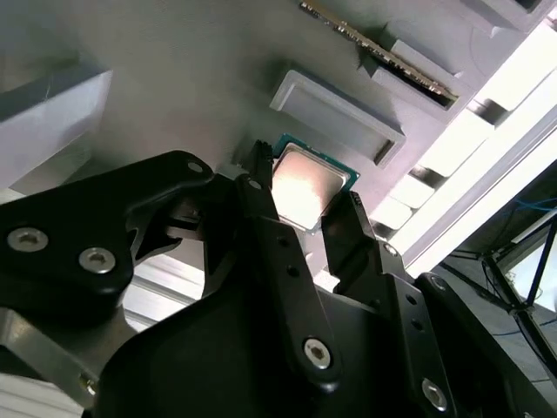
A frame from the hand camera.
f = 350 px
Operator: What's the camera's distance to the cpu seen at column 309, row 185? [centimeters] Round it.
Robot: Maybe 15 cm.
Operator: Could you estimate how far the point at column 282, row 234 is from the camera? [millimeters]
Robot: About 91 mm from the camera.
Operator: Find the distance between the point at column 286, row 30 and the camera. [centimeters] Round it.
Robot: Around 14 cm.
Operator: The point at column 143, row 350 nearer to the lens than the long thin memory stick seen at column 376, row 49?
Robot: yes
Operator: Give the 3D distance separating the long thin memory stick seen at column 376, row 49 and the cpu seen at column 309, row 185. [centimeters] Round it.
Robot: Around 6 cm, point to point.
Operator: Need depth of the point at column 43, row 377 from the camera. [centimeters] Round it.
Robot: 6 cm or so.
